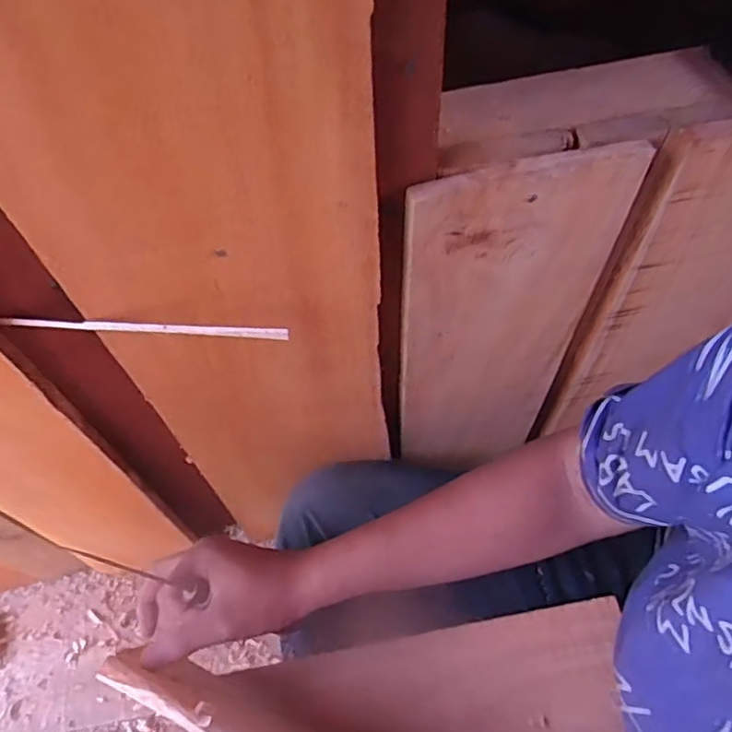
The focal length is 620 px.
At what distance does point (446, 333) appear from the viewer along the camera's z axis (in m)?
0.428

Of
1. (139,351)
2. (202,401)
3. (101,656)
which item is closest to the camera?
(139,351)

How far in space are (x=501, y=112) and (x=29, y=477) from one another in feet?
1.423

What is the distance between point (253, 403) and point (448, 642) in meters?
0.236

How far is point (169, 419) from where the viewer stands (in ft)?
1.491

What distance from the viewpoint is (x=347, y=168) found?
287 millimetres

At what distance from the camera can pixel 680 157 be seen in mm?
333

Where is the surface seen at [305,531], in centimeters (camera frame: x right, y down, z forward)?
(-5.1, 14.1, 52.8)

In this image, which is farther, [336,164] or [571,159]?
[571,159]

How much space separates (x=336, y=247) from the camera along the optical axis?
327 mm

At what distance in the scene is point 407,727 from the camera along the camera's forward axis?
1.451 ft

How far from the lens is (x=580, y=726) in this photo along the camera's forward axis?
1.428ft

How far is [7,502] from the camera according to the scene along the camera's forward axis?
1.690ft

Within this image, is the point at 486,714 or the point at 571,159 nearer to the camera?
the point at 571,159

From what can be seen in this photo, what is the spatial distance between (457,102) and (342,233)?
108 millimetres

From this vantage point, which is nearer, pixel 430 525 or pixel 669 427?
pixel 669 427

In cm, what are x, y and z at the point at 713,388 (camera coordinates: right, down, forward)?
(18.3, 1.2, 32.6)

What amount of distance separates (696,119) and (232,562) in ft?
1.281

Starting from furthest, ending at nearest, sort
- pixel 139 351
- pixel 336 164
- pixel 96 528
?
pixel 96 528 → pixel 139 351 → pixel 336 164

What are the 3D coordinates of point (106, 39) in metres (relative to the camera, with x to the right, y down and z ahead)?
(-0.092, -0.116, 0.220)

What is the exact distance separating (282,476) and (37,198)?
37.4cm

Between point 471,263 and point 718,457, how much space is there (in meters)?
0.167

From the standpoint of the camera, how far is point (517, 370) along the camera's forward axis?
0.499 m
